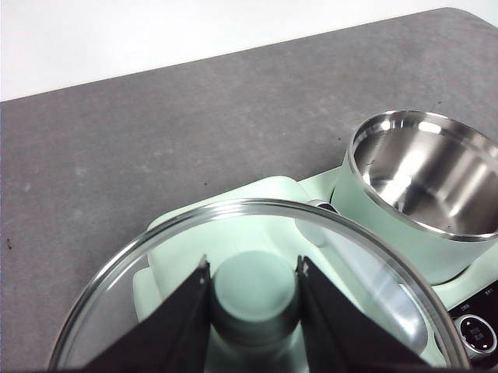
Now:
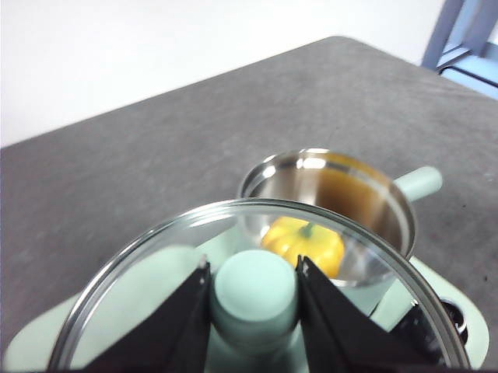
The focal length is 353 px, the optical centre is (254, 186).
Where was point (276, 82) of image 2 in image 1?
[380, 48]
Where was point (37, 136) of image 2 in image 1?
[154, 70]
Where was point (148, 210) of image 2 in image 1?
[247, 150]
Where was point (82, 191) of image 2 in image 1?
[190, 124]
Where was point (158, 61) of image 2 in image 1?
[269, 11]
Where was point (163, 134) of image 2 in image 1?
[265, 84]
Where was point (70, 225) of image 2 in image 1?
[180, 152]
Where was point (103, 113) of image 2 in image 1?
[211, 57]
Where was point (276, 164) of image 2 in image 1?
[391, 120]
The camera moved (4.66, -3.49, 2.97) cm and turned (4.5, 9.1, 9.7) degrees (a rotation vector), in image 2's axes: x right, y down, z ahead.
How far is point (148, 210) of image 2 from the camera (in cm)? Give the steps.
Match in image 1: (247, 150)
Lens distortion: small
Without the rotation = (247, 150) rotated by (-4.5, -9.1, -9.7) degrees = (187, 184)
Shift in x = 187 - 148 = 39 px
Pixels from centre = 187 - 254 = -67 px
Depth = (focal length * move right - pixels from centre * move ahead) / shift = (353 * 4.66 - (-67) * 2.97) / 39 = (1644.98 - (-198.99)) / 39 = 1843.97 / 39 = 47.3 cm
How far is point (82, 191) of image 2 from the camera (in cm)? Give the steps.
Match in image 1: (190, 124)
Lens distortion: small
Without the rotation = (190, 124) rotated by (-4.5, -9.1, -9.7) degrees = (123, 167)
Shift in x = 123 - 82 = 41 px
Pixels from centre = 123 - 254 = -131 px
Depth = (focal length * move right - pixels from centre * move ahead) / shift = (353 * 4.66 - (-131) * 2.97) / 41 = (1644.98 - (-389.07)) / 41 = 2034.05 / 41 = 49.6 cm
